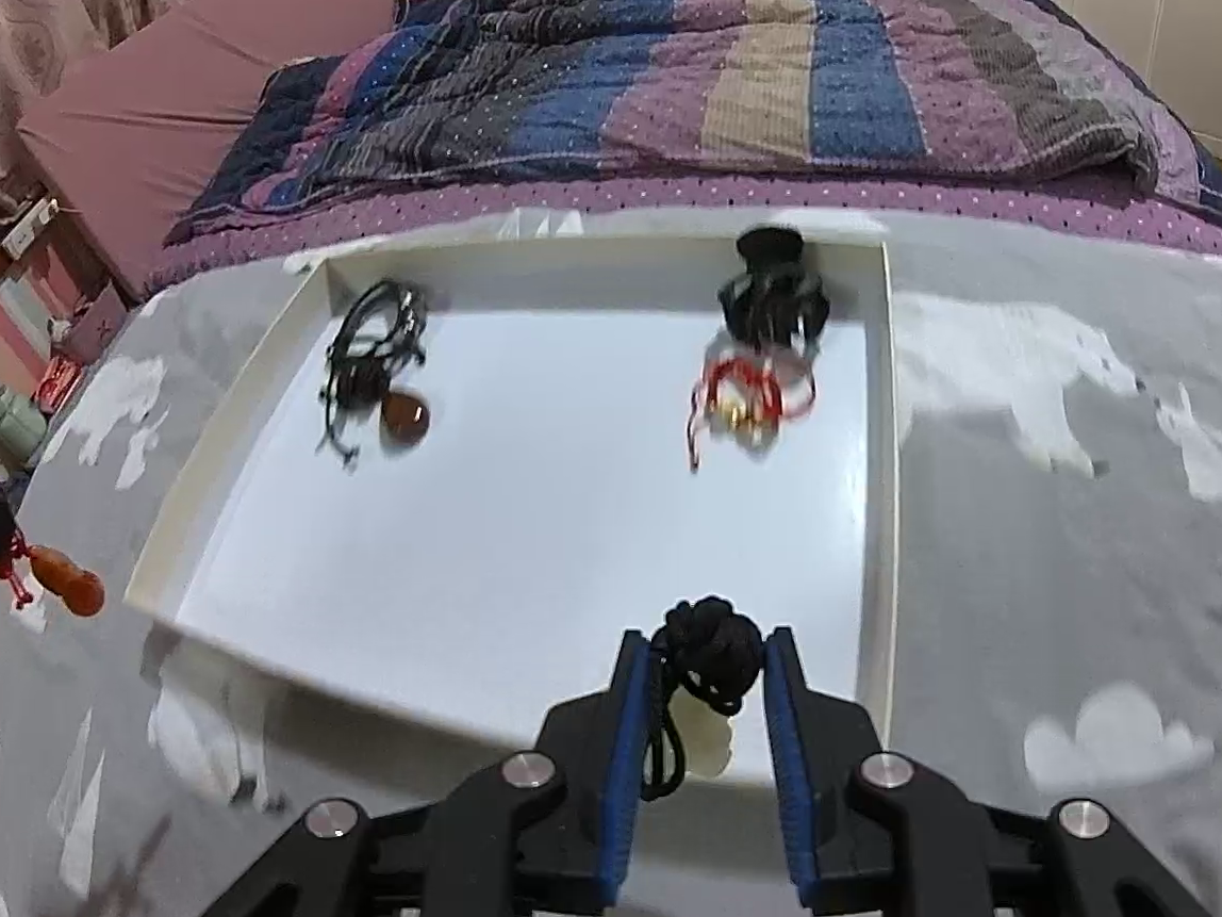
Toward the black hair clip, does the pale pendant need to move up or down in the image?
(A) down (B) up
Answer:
(B) up
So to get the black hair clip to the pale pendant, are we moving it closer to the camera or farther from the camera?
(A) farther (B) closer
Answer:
(B) closer
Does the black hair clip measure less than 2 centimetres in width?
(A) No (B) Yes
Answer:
(A) No
